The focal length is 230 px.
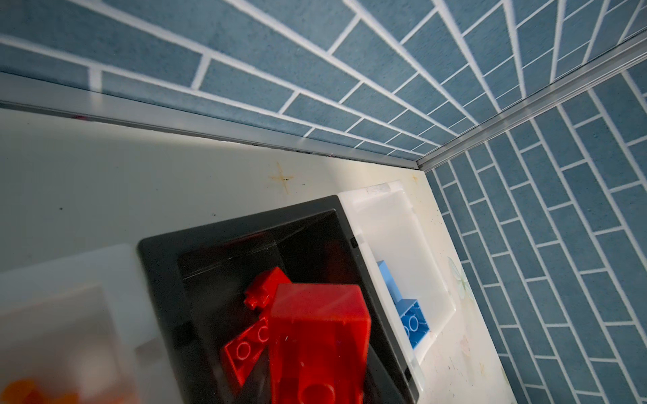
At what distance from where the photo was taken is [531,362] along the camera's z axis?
1.665ft

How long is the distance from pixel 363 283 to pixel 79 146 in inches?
7.85

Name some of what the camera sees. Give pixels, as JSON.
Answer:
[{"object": "red lego", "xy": [318, 336]}]

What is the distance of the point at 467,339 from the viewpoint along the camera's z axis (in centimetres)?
42.1

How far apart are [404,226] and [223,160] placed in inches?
7.71

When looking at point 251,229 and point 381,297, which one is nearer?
point 251,229

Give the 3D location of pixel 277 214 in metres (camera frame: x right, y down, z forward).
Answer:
(-0.021, -0.001, 0.123)

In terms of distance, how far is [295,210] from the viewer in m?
0.133

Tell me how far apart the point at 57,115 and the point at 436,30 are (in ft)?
1.031

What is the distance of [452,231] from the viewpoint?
59.7 centimetres

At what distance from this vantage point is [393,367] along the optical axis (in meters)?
0.150

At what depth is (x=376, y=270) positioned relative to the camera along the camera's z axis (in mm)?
163

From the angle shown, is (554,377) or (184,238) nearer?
(184,238)

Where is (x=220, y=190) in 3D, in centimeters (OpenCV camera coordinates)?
(-8.2, -2.1, 19.3)

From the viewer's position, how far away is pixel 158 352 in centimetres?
7.4

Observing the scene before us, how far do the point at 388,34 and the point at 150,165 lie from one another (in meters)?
0.225

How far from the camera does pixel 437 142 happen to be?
0.527 m

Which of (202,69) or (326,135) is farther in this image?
(326,135)
